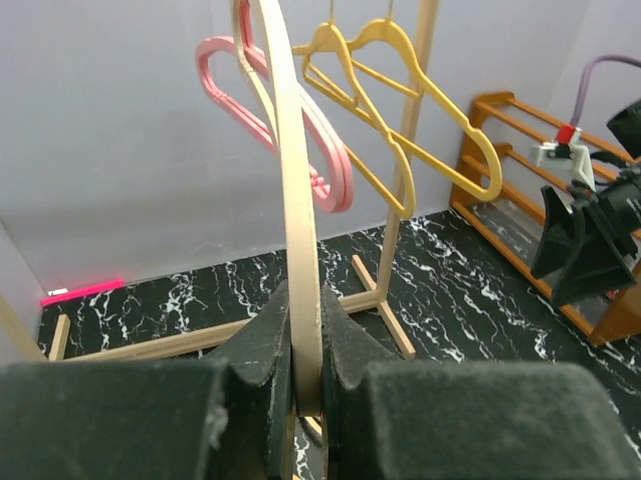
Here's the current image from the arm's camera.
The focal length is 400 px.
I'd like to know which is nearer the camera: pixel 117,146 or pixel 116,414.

Pixel 116,414.

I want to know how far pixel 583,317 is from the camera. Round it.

~75 centimetres.

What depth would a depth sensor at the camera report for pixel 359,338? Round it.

~9 centimetres.

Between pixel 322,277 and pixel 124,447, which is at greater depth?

Pixel 322,277.

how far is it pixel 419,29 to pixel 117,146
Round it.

~53 centimetres.

